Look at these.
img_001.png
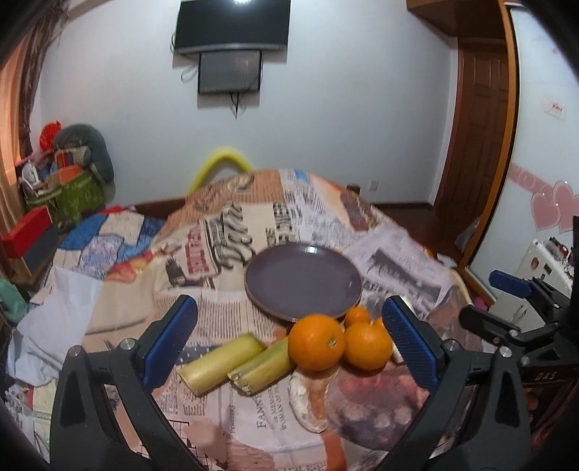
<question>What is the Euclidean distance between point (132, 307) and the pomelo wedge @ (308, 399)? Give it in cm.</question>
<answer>31.1</answer>
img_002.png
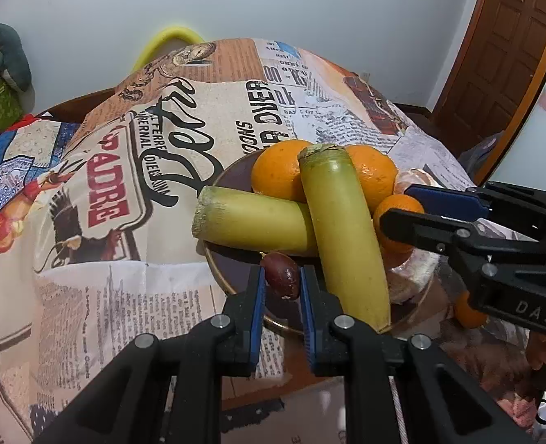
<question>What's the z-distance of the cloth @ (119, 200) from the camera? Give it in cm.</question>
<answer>19.5</answer>
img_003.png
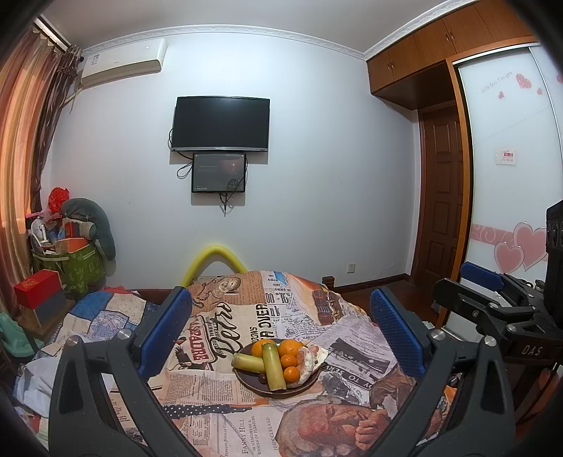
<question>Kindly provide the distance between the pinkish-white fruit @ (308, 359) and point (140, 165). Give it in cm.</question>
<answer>168.4</answer>
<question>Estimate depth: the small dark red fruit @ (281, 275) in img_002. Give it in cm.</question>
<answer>11.6</answer>
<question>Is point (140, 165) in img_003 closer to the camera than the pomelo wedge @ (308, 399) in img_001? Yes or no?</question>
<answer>No</answer>
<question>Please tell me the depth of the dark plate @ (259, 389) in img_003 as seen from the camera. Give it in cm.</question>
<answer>34.2</answer>
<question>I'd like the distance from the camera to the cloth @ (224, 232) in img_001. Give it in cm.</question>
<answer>49.3</answer>
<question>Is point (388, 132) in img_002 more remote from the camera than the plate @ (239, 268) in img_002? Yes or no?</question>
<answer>Yes</answer>
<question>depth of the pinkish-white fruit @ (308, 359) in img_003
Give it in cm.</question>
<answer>39.6</answer>
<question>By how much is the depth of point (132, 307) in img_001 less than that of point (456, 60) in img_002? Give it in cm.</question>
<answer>105.7</answer>
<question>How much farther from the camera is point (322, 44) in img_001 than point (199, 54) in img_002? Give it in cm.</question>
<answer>72.4</answer>
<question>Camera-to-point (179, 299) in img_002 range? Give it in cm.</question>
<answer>15.1</answer>
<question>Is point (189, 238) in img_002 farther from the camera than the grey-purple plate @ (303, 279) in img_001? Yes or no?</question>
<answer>No</answer>
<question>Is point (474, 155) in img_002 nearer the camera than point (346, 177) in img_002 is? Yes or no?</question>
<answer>No</answer>
